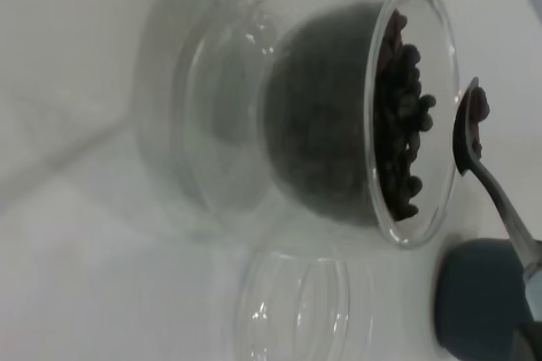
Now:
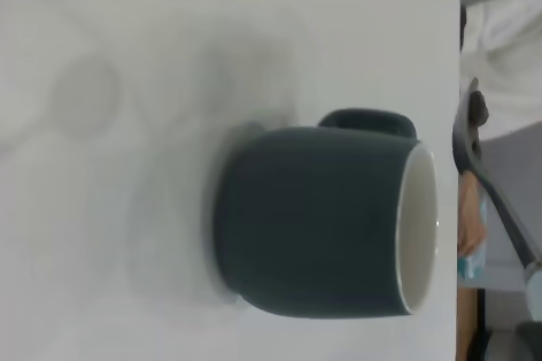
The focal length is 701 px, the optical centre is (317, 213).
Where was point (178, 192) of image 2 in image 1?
[420, 263]
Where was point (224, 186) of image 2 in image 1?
[441, 269]
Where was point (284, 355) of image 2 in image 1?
out of view
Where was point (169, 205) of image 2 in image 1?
[415, 269]
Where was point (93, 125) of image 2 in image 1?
hidden
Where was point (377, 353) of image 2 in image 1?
out of view
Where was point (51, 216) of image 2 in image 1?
[375, 250]
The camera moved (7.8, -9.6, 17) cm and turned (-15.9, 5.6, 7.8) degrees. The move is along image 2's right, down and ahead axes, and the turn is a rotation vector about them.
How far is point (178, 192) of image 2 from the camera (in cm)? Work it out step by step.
In image 1: (420, 263)
Lens distortion: small
With the camera's turn undone = (420, 263) rotated by (15.9, -5.6, -7.8) degrees = (344, 57)
Shift in x = 344 − 178 = 166 px
Pixels from centre = 344 − 317 = 27 px
Depth = (focal length × move right − pixels from centre × move ahead) ÷ shift = (701 × 7.8 − 27 × 17) ÷ 166 = (5467.8 − 459) ÷ 166 = 5008.8 ÷ 166 = 30.2 cm
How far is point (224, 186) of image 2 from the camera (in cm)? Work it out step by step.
In image 1: (441, 269)
Lens distortion: small
With the camera's turn undone = (441, 269) rotated by (15.9, -5.6, -7.8) degrees = (366, 61)
Shift in x = 366 − 224 = 142 px
Pixels from centre = 366 − 317 = 49 px
Depth = (focal length × move right − pixels from centre × move ahead) ÷ shift = (701 × 7.8 − 49 × 17) ÷ 142 = (5467.8 − 833) ÷ 142 = 4634.8 ÷ 142 = 32.6 cm
